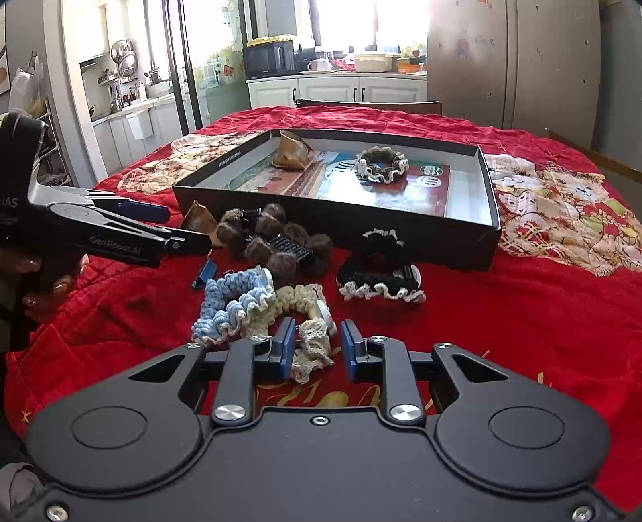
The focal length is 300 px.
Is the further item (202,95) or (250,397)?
(202,95)

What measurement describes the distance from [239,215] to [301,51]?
6.928ft

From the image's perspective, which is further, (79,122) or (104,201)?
(79,122)

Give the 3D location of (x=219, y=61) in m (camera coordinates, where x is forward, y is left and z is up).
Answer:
(1.876, 0.767, 1.473)

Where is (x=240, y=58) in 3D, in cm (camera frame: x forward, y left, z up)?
(199.2, 63.6, 157.5)

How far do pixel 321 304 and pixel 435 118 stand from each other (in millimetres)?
605

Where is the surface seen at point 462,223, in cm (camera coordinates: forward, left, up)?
(19.2, -10.1, 2.1)

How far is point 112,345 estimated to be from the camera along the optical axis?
0.174m

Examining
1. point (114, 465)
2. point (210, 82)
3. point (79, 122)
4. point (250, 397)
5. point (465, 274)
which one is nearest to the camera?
point (114, 465)

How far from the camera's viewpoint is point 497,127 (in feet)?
3.792

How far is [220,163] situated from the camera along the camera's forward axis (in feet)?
1.190

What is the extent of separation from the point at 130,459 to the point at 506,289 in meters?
0.231

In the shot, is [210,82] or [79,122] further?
[210,82]

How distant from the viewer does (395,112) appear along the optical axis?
0.620 m

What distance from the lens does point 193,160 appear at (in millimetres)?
486

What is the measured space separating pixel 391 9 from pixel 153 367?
244.3cm

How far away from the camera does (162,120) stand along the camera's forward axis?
2313 millimetres

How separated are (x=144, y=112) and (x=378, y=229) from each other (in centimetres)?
307.1

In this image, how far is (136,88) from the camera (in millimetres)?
2842

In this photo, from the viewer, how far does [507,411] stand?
4.9 cm

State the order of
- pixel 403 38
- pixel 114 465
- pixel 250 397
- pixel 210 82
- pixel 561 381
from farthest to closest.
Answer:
1. pixel 210 82
2. pixel 403 38
3. pixel 561 381
4. pixel 250 397
5. pixel 114 465

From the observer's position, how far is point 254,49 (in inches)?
71.78

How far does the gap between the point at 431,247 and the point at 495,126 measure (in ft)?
4.444
